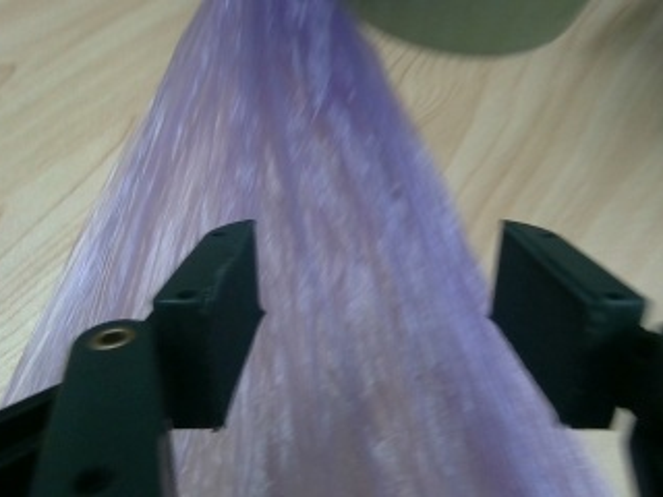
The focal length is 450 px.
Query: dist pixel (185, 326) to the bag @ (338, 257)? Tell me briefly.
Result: Approximately 10.9 cm.
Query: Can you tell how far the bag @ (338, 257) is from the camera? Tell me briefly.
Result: Maybe 17.8 cm.
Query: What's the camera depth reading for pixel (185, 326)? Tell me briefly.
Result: Approximately 7.2 cm.
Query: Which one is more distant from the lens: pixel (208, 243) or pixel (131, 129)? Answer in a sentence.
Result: My answer is pixel (131, 129).
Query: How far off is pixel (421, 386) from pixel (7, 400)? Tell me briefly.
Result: ~13.7 cm
